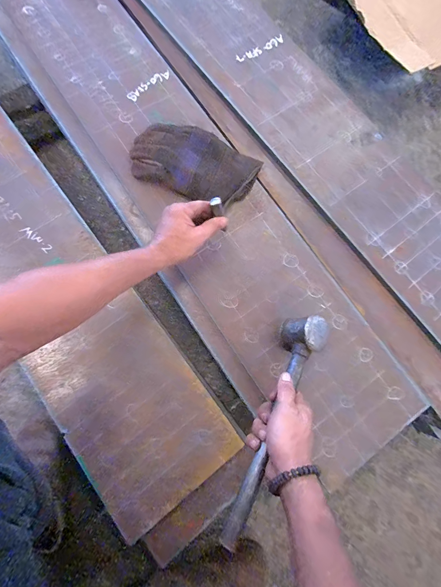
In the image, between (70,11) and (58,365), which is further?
(70,11)

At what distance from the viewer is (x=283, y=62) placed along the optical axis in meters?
0.602

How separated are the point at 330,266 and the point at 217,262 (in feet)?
0.697

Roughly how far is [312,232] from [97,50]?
1.915 feet

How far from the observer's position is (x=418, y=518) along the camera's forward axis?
0.596 m

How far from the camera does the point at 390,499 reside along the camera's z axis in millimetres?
582

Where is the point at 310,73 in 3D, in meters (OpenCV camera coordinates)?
(0.194, -0.476, 0.599)

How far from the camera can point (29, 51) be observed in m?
0.574

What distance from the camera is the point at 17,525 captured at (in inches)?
13.75

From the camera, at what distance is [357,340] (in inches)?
19.56

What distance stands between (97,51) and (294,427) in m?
0.779

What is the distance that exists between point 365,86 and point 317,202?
0.505 metres

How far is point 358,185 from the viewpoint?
0.552m

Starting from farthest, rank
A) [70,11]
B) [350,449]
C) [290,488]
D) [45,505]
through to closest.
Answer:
[70,11] > [350,449] > [45,505] > [290,488]

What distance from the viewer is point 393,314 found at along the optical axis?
0.501 metres

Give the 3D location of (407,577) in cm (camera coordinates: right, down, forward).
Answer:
(34.4, 52.5, 56.2)

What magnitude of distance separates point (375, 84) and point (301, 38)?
24.4 centimetres

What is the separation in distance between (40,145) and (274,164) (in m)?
0.557

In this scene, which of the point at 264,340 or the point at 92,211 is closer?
the point at 264,340

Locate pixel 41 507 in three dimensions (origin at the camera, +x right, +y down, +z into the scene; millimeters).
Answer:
(-233, 277, 374)

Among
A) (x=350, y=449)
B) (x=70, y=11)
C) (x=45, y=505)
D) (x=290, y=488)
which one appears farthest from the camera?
(x=70, y=11)

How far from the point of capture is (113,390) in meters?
0.478

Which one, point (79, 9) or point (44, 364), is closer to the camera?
point (44, 364)
